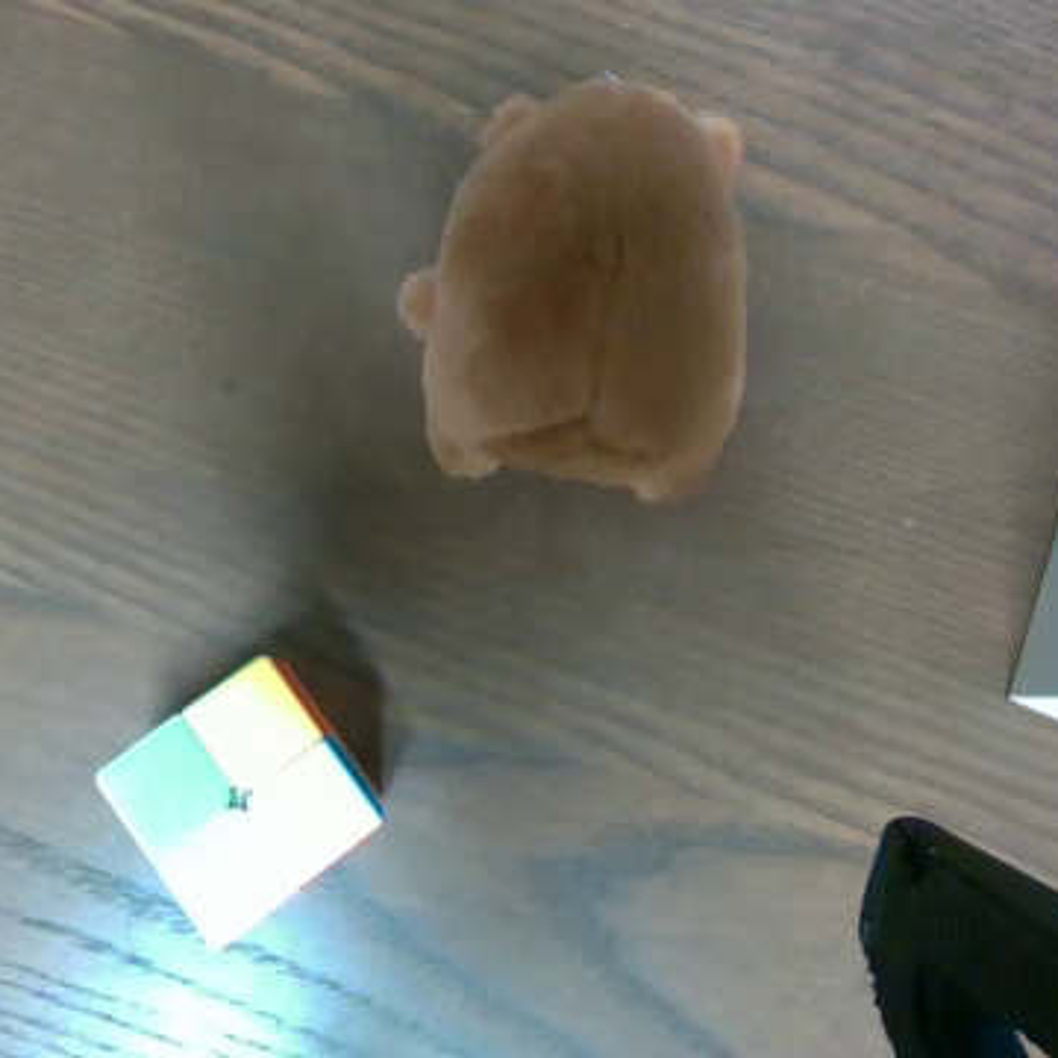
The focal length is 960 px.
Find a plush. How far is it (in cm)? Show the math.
Position in the image: (592, 283)
Endpoints: (566, 477), (580, 84)
Size in the image = sqrt((580 - 566)^2 + (477 - 84)^2) = 393 px
Real size: about 10.0 cm
Depth = focal length * real size / size in the image = 960 * 10.0 / 393 = 24.4 cm
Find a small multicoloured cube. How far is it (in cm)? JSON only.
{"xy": [242, 794], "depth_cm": 22.2}
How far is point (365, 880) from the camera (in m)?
0.270
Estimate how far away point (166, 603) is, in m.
0.282
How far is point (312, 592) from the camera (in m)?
0.284
